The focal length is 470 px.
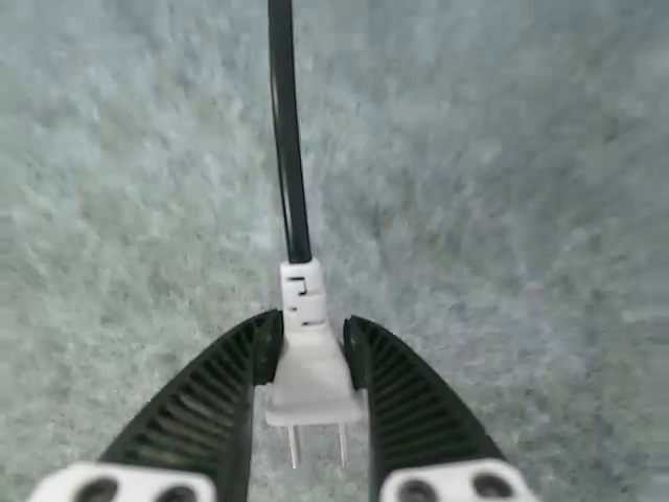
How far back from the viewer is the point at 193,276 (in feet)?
0.588

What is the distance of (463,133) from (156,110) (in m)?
0.115

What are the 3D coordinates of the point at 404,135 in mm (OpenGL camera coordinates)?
(22, 44, -178)

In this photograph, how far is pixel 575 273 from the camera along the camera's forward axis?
183 mm

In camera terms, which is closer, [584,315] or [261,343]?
[261,343]

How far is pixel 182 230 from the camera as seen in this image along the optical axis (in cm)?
17.8

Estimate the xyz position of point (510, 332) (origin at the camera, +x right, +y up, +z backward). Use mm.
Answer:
(64, -31, -184)

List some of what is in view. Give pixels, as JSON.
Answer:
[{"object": "held plug", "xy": [310, 371]}]

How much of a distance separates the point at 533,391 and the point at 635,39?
0.141 m

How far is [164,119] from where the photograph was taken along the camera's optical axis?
17.5cm

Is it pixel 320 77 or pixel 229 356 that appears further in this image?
pixel 320 77

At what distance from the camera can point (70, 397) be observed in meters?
0.182

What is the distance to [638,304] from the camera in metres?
0.185

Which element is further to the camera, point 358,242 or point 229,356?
point 358,242

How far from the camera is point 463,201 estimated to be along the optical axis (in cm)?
17.9

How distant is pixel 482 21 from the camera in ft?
0.580

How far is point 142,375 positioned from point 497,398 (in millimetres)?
138

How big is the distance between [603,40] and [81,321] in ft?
0.737
